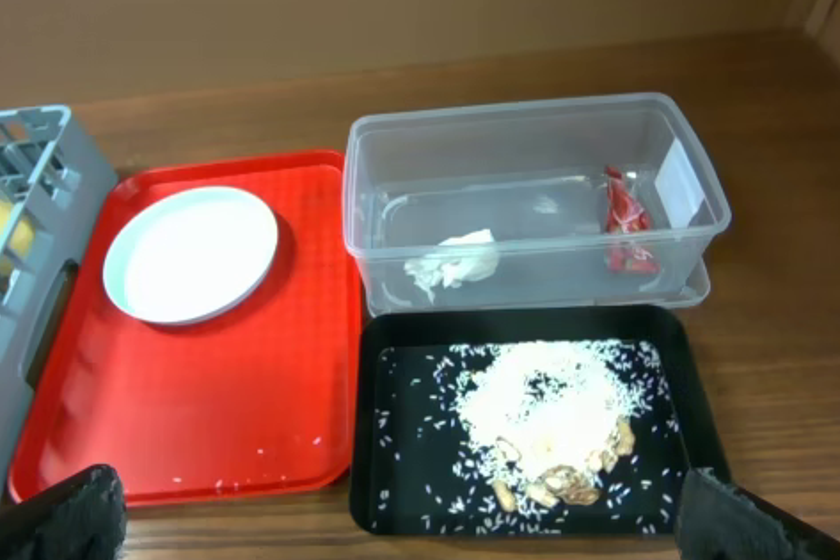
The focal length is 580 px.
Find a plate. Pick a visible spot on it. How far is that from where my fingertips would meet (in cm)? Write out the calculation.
Where the fingertips would meet: at (398, 494), depth ≈ 9.5 cm
Plate: at (189, 256), depth ≈ 61.0 cm
Ahead = object depth - fingertip depth = 61.0 - 9.5 = 51.5 cm
Right of the fingertips ≈ -22.3 cm
Down from the fingertips ≈ -6.2 cm
Total distance = √(ahead² + right² + down²) = √(51.5² + (-22.3)² + (-6.2)²) = 56.5 cm
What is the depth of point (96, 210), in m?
0.660
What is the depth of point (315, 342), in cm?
53.2
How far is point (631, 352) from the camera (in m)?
0.490
